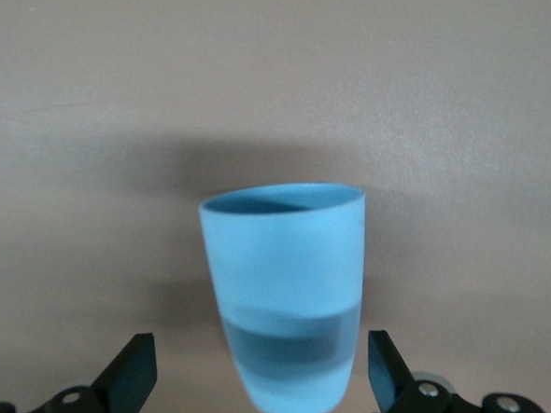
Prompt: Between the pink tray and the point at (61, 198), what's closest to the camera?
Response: I don't see the pink tray anywhere in the frame.

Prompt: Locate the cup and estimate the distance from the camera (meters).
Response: (286, 290), 0.150m

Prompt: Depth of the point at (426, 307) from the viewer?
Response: 0.210m

